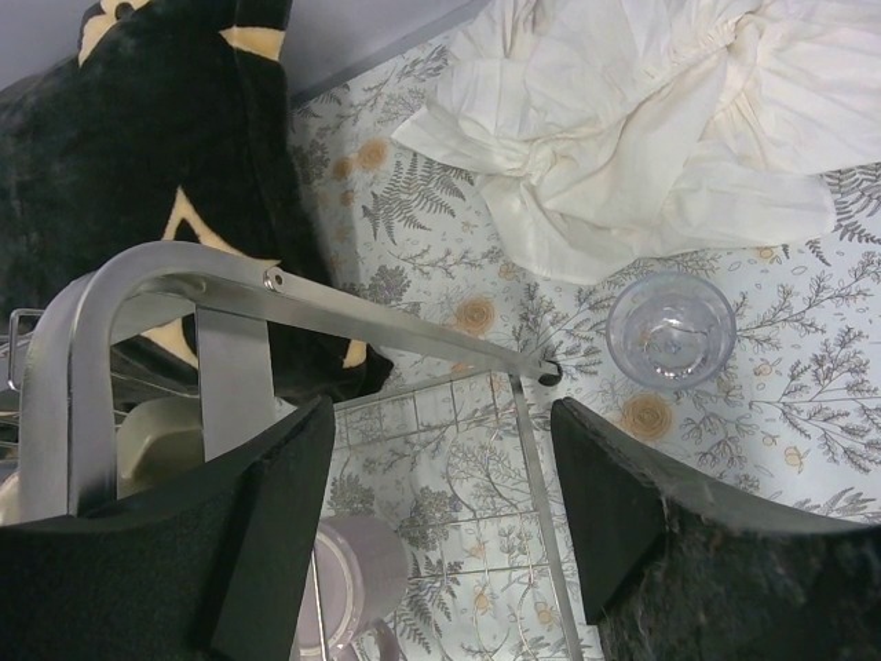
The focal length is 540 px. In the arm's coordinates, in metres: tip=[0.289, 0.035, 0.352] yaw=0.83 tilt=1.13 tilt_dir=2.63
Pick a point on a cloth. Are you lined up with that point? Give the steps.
Cloth: pixel (628, 130)
Going straight down, the gripper lands at: (622, 433)
Gap right in the picture ≈ 0.030 m
Gap up in the picture ≈ 0.236 m
Picture right, in the arm's axes = (cos(yaw), sin(yaw)) = (cos(0.83), sin(0.83)) = (0.675, 0.738)
Picture up, in the arm's axes = (-sin(yaw), cos(yaw)) = (-0.738, 0.675)
Move = gap right * picture right + gap up * picture up = 0.030 * (0.675, 0.738) + 0.236 * (-0.738, 0.675) = (-0.154, 0.181) m
Target = tip + move = (0.289, 0.035) + (-0.154, 0.181) = (0.135, 0.216) m
Length of the move = sqrt((-0.154)^2 + 0.181^2) = 0.238 m
Lined up (within 0.02 m)? 0.238 >= 0.02, so no
